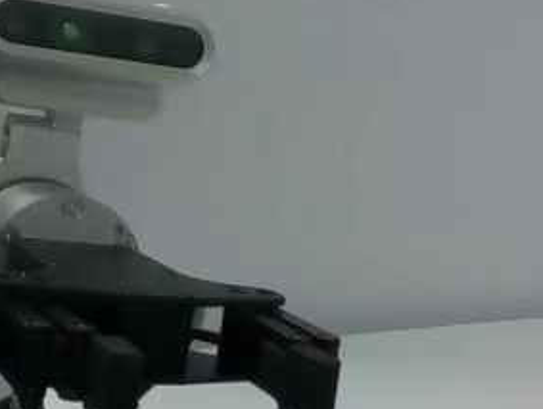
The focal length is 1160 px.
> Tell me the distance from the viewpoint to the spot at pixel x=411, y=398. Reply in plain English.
About 0.682 metres from the camera.
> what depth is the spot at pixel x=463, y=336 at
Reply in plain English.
Looks like 0.819 metres.
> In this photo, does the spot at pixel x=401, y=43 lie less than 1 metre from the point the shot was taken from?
yes
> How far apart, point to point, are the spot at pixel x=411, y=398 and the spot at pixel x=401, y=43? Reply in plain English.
Looks like 0.279 metres.
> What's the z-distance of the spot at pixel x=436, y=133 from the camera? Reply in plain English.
Its depth is about 0.855 metres.
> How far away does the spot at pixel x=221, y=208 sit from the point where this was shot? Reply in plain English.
I'd estimate 0.841 metres.
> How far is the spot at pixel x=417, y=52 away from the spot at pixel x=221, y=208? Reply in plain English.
Best guess: 0.181 metres.
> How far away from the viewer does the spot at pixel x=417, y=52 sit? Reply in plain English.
Its depth is about 0.843 metres.
